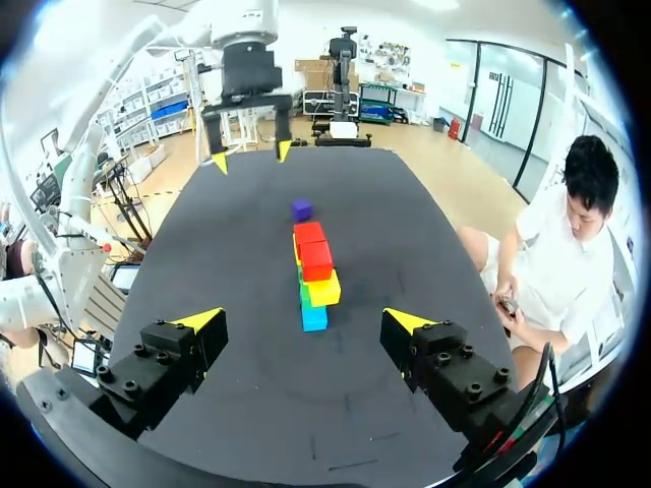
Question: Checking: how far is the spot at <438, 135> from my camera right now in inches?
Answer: 132.4 in, roughly.

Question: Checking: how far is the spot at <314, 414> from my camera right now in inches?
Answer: 7.5 in, roughly.

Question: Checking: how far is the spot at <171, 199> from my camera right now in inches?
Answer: 71.6 in, roughly.

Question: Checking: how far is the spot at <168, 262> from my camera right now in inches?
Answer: 13.8 in, roughly.

